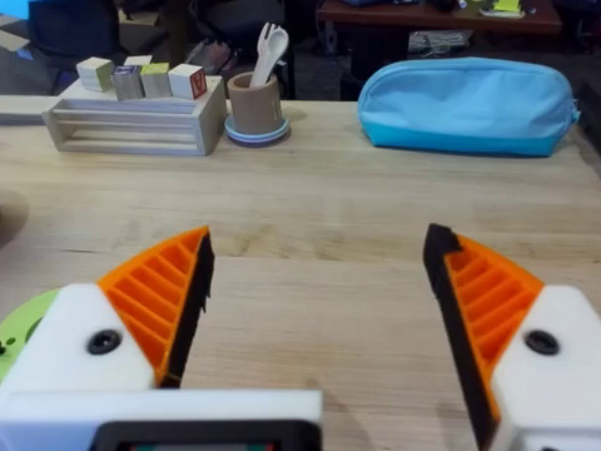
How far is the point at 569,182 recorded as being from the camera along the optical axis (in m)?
0.48

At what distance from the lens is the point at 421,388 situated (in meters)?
0.31

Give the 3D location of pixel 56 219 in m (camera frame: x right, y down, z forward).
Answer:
(-0.238, -0.006, 0.454)

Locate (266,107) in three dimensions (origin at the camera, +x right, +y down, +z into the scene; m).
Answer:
(-0.040, -0.137, 0.527)

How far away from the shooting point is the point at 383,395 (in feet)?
1.00

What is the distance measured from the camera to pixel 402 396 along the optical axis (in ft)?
0.99

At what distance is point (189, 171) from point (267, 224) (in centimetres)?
13.2

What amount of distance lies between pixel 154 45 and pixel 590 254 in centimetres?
218.0

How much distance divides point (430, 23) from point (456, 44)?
1.40 metres

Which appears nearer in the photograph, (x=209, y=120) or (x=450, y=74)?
(x=450, y=74)

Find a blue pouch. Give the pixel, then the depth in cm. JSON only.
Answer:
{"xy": [471, 107], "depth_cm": 49.8}

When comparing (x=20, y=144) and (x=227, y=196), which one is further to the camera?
(x=20, y=144)

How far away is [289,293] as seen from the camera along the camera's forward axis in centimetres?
37.3

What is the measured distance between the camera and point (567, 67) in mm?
2594

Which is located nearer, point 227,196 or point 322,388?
point 322,388

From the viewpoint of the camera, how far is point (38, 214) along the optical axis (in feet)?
1.51

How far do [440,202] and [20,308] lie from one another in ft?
1.23

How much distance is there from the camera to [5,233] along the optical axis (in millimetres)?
440

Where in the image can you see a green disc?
[14,338]
